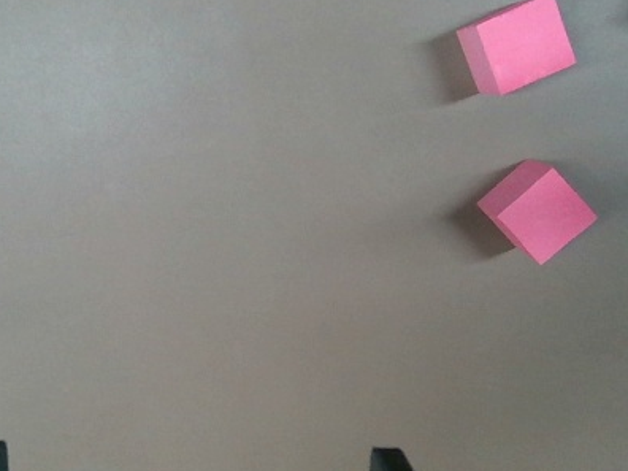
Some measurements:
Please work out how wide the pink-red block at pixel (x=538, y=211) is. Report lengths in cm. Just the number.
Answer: 7.6
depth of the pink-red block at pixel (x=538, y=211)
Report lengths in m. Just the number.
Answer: 0.510
